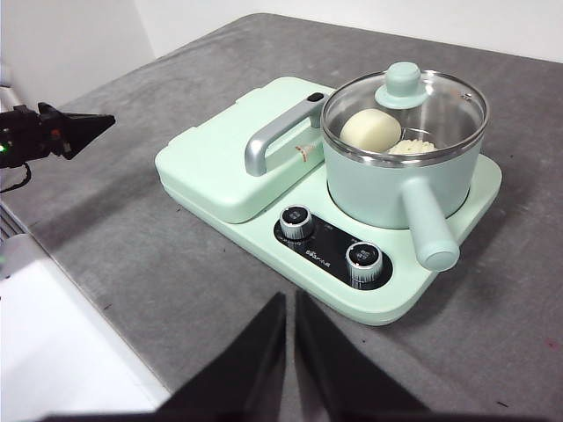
larger camera distance the surface at (x=157, y=249) or the surface at (x=107, y=23) ... surface at (x=107, y=23)
farther from viewpoint the surface at (x=385, y=65) vs the surface at (x=202, y=32) ... surface at (x=202, y=32)
closest between the surface at (x=300, y=40) and the surface at (x=333, y=243) ... surface at (x=333, y=243)
distance camera to the surface at (x=158, y=349) (m) ... 0.403
distance the surface at (x=385, y=65) to the surface at (x=157, y=249) (m) ... 0.550
